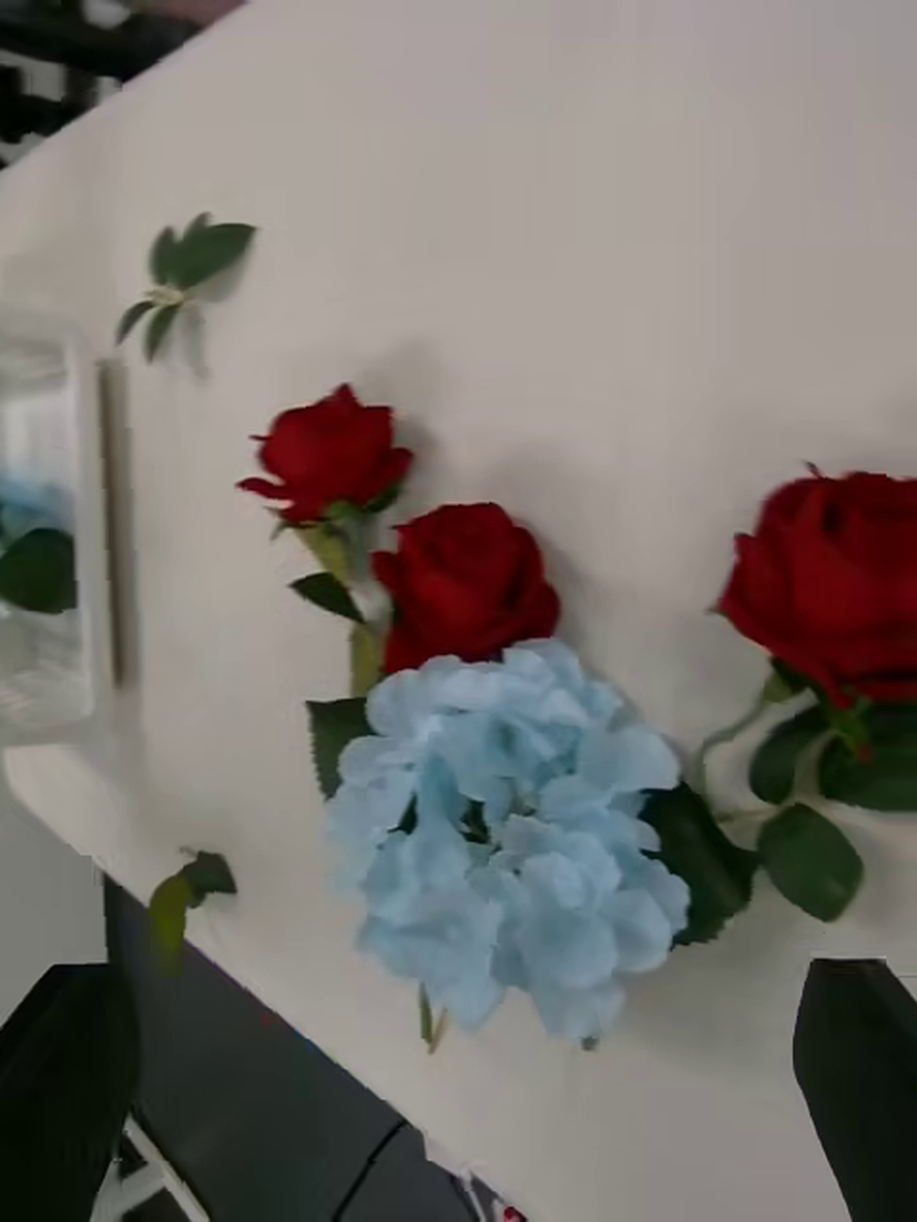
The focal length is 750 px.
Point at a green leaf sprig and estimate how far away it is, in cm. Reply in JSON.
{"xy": [176, 270], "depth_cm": 55.9}
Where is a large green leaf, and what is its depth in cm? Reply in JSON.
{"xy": [807, 860], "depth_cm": 27.1}
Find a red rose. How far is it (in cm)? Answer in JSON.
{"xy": [472, 583], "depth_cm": 33.4}
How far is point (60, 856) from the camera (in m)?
2.613
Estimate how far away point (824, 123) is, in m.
0.271
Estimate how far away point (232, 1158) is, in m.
2.413
